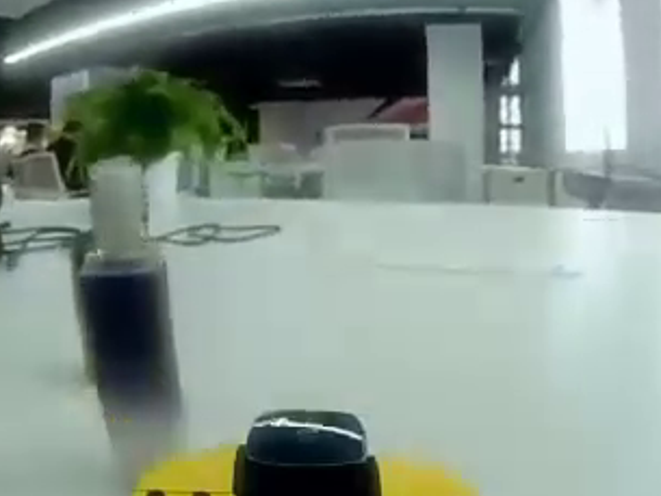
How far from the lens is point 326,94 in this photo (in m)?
4.959

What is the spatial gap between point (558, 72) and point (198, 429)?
14.140ft

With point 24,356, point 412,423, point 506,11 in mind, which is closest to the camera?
point 412,423

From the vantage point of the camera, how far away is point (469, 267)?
1.556ft

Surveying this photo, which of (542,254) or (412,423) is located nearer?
(412,423)

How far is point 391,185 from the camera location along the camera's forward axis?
1422 millimetres

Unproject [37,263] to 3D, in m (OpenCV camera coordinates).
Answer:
(-0.381, 0.022, 0.511)

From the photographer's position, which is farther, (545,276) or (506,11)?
(506,11)

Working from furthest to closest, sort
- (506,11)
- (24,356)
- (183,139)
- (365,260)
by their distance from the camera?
(506,11) → (183,139) → (365,260) → (24,356)

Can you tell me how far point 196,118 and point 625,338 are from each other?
0.805 meters

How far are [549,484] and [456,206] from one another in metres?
0.904

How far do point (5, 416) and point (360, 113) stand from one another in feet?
16.915

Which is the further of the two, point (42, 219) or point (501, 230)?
point (42, 219)

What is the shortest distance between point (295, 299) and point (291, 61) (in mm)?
4966

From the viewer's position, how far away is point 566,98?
3.350 metres

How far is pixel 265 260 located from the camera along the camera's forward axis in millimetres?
529

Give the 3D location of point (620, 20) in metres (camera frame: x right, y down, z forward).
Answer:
(1.734, -1.339, 2.078)

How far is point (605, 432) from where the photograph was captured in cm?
17.0

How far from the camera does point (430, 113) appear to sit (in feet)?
16.218

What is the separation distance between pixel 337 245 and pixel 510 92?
5.240 m

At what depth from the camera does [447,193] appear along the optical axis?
136.2cm

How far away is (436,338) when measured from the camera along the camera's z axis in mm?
295

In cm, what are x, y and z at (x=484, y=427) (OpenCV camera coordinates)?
(7.0, 8.2, 18.9)
